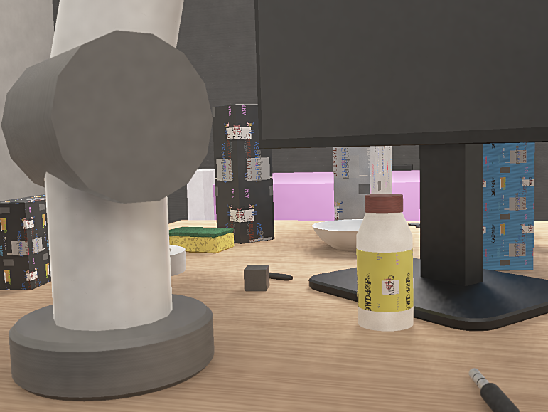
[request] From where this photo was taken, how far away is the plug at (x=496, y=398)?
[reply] 326 millimeters
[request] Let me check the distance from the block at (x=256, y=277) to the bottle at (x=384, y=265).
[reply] 183 millimeters
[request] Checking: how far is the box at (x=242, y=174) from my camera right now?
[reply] 931 millimeters
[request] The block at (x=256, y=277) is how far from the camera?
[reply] 627 millimeters
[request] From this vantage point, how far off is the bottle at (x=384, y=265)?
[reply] 477 millimeters
